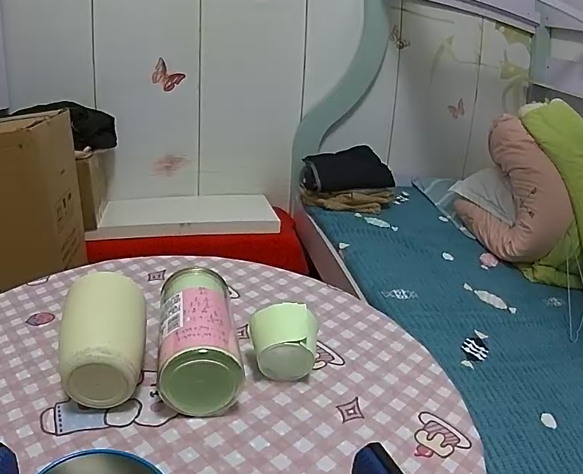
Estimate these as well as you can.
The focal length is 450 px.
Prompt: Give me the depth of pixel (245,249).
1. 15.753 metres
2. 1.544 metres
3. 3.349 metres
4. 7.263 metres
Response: 2. 1.544 metres

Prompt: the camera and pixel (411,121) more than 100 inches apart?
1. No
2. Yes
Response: 1. No

